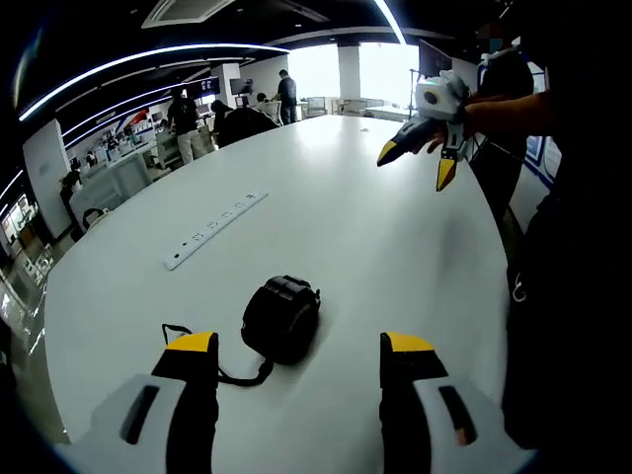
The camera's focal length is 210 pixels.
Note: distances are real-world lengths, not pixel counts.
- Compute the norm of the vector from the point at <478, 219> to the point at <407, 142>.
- approximately 12.0 inches
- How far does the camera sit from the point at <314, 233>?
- approximately 14.5 inches
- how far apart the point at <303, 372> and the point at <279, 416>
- approximately 2.3 inches
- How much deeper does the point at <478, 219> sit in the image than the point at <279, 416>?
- approximately 9.0 inches
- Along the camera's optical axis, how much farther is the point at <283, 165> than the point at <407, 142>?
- approximately 15.1 inches
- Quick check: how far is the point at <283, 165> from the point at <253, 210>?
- approximately 11.0 inches
